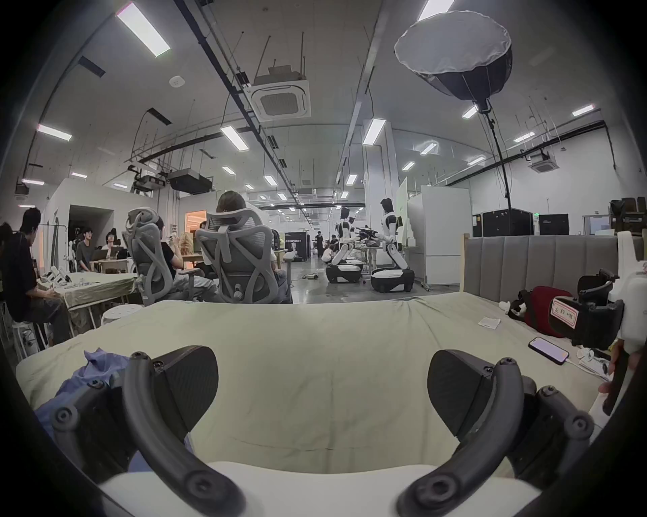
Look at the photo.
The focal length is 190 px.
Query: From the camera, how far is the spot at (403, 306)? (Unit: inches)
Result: 34.8 in or so.
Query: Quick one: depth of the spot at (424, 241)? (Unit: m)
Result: That's 2.950 m.
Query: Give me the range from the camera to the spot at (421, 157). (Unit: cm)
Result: I'd estimate 585.6 cm.
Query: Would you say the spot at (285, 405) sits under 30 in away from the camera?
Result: yes
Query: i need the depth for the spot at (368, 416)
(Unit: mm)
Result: Depth: 271 mm.
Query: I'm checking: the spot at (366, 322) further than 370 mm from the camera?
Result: yes
